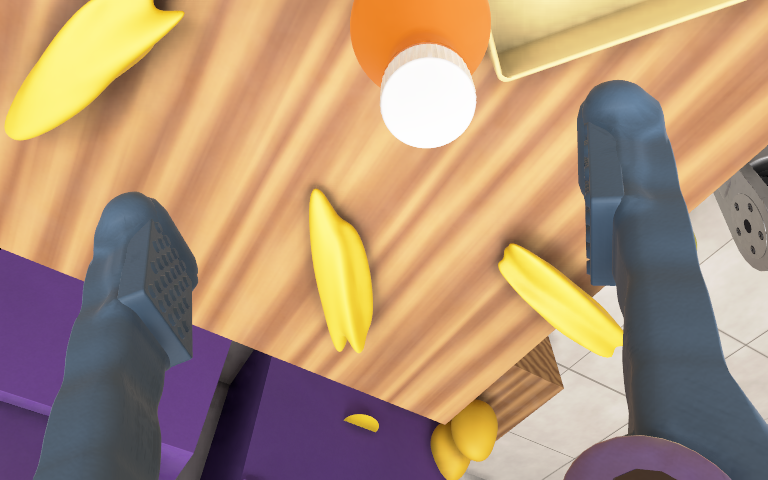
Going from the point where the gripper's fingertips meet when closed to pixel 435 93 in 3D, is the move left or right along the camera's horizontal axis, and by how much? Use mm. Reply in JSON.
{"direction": "right", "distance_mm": 21}

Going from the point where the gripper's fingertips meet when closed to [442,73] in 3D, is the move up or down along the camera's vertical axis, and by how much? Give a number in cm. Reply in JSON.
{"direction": "up", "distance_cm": 4.3}

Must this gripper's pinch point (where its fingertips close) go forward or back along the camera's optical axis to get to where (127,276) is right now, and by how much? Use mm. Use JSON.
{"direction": "back", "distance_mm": 25}

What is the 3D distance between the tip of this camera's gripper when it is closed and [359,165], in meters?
0.37

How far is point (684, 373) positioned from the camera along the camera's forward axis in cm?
6.5

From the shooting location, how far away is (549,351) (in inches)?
69.52

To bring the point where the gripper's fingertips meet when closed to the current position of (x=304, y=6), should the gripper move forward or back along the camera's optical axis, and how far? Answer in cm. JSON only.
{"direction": "forward", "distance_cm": 27.9}

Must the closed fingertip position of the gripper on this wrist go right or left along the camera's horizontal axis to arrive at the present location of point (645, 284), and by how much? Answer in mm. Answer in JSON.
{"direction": "right", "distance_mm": 42}

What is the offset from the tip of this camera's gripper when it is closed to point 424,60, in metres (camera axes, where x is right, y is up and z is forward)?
(0.017, 0.047, 0.043)

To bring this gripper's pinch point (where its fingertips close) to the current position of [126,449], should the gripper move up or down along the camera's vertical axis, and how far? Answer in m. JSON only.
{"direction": "down", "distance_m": 0.047}

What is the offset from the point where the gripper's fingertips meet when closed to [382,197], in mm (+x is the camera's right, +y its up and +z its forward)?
(2, 28, 382)

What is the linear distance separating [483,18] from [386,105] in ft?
0.30

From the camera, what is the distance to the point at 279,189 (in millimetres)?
514

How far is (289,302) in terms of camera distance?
60.3 centimetres

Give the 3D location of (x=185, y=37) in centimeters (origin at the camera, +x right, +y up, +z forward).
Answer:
(-16.0, 16.3, 43.1)

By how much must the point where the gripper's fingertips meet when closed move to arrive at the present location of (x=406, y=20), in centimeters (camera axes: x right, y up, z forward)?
(1.3, 7.7, 8.4)

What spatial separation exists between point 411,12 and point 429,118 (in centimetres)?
5.9

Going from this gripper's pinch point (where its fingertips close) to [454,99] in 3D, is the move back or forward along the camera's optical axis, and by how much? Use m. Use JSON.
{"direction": "forward", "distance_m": 0.051}

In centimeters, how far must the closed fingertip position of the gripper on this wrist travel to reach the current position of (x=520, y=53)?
32.2

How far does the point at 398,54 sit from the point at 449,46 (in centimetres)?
1.9
